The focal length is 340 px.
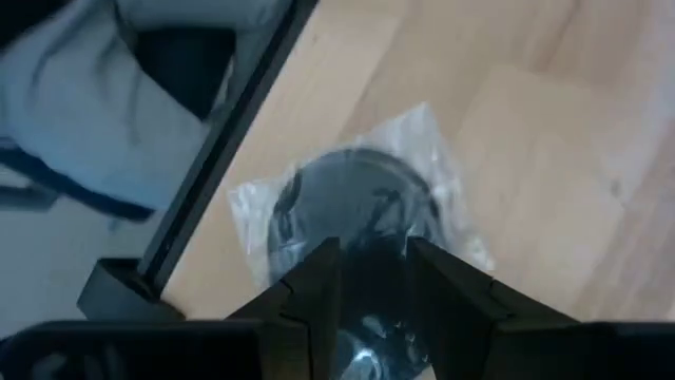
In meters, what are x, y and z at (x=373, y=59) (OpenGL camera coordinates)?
(0.016, 0.062, -0.158)

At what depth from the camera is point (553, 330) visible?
1.70 inches

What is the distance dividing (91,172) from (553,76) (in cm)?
52.4

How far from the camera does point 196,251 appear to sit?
0.164 meters

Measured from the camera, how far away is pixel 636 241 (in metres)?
0.124

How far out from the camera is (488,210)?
13.7 cm

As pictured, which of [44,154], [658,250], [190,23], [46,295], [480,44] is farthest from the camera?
[46,295]

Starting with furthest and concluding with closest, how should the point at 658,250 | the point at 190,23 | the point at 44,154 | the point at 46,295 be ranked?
the point at 46,295
the point at 190,23
the point at 44,154
the point at 658,250

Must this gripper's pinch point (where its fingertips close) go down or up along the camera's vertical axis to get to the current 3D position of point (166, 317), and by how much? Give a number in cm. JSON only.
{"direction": "down", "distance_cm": 3.9}

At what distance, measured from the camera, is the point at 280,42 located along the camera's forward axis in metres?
0.174

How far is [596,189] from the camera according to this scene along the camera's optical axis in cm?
12.9

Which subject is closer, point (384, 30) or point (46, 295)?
point (384, 30)

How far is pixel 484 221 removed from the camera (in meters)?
0.137

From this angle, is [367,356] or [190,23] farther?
[190,23]

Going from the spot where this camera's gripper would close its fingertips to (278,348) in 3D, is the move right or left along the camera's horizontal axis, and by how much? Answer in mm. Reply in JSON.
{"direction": "left", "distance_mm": 18}

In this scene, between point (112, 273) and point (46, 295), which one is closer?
point (112, 273)

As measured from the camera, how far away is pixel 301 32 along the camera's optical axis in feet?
0.556

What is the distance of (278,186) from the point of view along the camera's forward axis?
15.9 cm

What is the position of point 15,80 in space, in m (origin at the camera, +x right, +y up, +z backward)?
(-0.427, 0.147, -0.447)

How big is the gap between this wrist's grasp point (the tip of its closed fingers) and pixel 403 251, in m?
0.031

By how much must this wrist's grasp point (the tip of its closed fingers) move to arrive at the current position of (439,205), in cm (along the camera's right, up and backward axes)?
(3.1, 1.3, -3.2)

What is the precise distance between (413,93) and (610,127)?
0.253ft

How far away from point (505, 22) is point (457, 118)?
4.8 centimetres

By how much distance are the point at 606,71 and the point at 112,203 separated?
2.067ft

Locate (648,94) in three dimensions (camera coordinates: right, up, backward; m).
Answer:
(0.119, 0.038, -0.130)

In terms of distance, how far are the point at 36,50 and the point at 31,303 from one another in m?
1.118

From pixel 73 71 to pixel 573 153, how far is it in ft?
1.859
